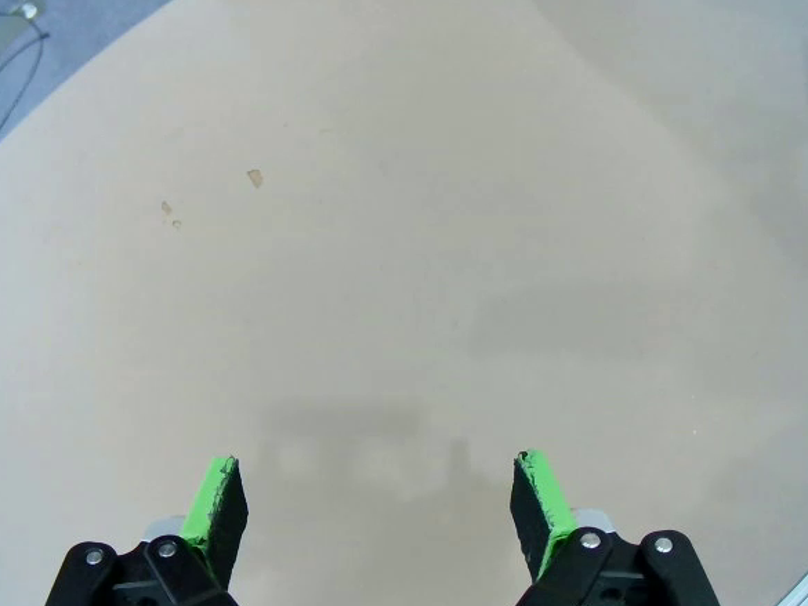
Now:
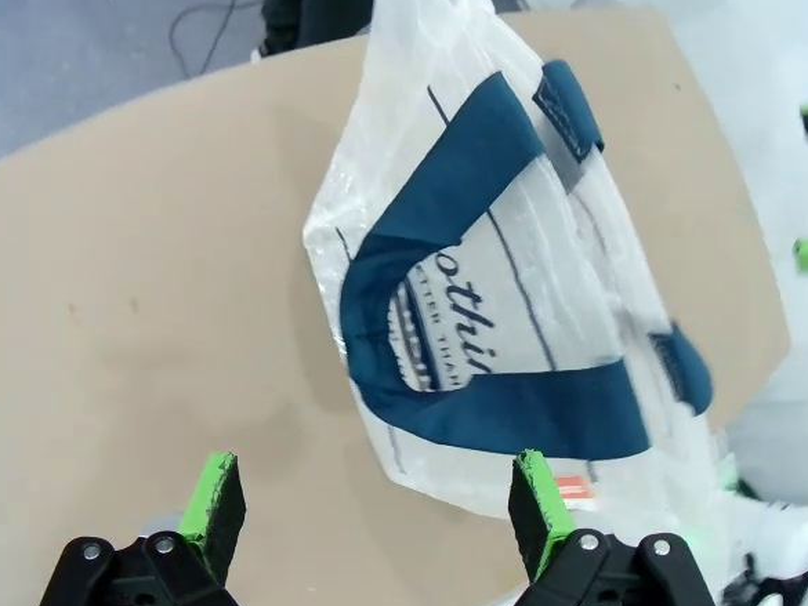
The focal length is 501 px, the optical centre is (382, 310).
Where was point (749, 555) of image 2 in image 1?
out of view
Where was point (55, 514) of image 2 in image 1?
[169, 513]
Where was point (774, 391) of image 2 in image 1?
out of view
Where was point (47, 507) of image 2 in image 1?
[156, 504]
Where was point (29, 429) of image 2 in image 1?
[121, 390]
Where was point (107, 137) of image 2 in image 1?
[187, 13]
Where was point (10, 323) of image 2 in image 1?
[87, 251]
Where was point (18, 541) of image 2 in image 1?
hidden
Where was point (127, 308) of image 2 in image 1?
[244, 182]
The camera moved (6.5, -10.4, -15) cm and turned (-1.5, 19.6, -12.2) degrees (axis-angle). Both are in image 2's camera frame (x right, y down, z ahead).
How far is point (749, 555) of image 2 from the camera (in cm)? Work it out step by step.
Match in image 1: out of view, so can't triangulate
Depth by eye ≈ 53.5 cm
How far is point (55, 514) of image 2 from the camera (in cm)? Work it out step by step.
Match in image 1: (169, 513)
Lens distortion: too large to triangulate
Depth by eye ≈ 34.6 cm
